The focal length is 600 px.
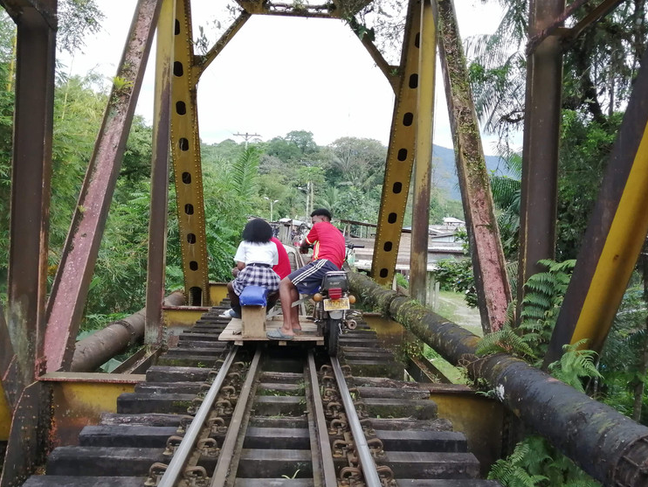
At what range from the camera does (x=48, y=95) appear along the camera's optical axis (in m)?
3.79

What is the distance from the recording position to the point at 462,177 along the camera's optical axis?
16.2 feet

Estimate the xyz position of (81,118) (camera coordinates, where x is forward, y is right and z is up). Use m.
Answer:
(12.54, -5.05, 2.60)

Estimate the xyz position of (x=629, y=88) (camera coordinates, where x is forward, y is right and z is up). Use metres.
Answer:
(9.22, 4.74, 2.39)

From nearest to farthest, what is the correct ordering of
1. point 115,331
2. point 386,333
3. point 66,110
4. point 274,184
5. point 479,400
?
point 479,400, point 115,331, point 386,333, point 66,110, point 274,184

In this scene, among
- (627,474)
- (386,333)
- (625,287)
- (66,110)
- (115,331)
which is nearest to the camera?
(627,474)

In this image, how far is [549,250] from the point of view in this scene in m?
4.16

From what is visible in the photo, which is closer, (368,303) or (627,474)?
(627,474)

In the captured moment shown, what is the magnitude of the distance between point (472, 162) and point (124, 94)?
9.62 ft

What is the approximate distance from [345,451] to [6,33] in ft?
31.1

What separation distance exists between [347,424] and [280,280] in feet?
7.25

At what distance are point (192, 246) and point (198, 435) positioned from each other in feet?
20.5

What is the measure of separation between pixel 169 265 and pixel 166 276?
36 cm

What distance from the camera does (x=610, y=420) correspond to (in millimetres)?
2651

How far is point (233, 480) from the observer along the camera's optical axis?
2.81 meters

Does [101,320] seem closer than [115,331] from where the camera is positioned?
No

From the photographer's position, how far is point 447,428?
370cm

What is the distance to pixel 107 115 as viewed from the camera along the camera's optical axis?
487 cm

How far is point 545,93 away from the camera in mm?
4135

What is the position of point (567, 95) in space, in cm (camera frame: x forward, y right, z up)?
(944, 386, 234)

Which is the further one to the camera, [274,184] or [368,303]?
[274,184]

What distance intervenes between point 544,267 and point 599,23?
634 centimetres

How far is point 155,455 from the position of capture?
306 cm
